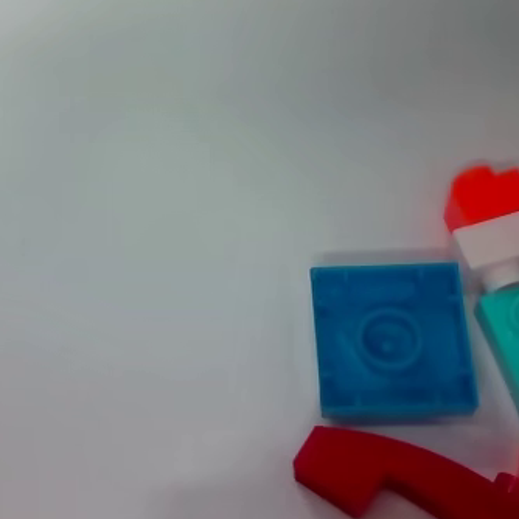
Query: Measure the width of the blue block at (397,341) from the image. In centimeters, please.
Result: 3.2 cm, roughly.
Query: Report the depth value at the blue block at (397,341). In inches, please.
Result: The depth is 8.0 in.
